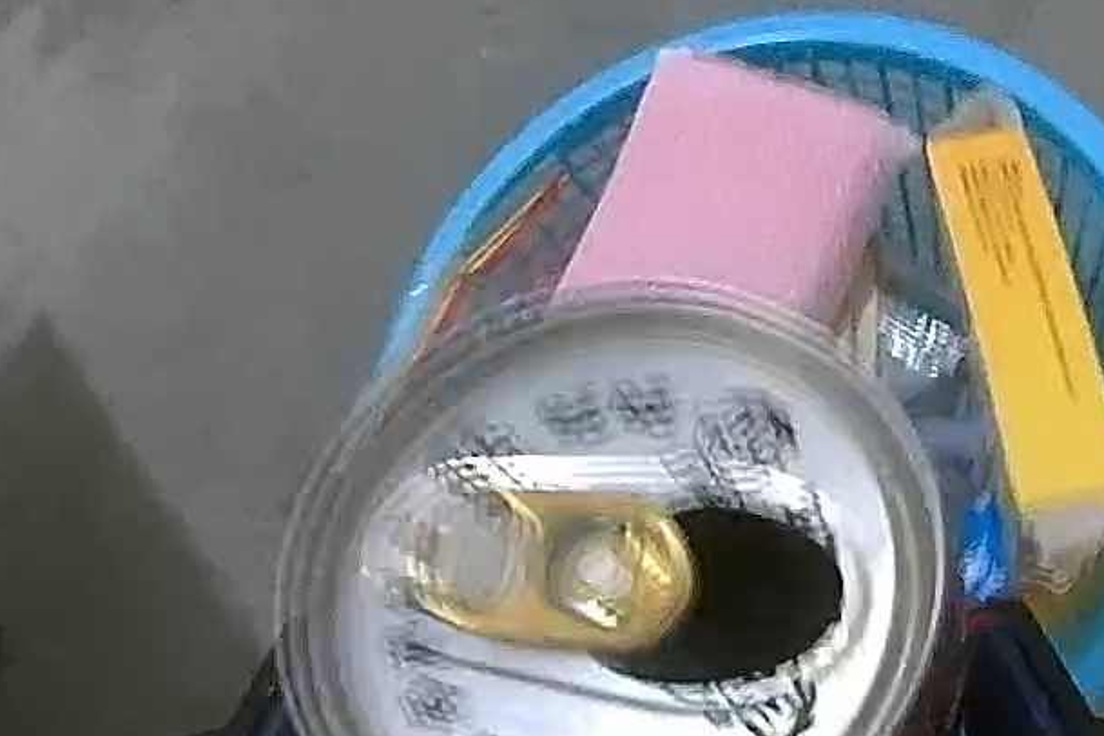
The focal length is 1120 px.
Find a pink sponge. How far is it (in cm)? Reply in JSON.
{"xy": [745, 176], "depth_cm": 31.1}
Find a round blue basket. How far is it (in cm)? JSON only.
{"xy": [916, 71], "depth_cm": 33.3}
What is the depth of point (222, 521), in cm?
63.9
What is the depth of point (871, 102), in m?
0.355
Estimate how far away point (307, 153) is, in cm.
70.9
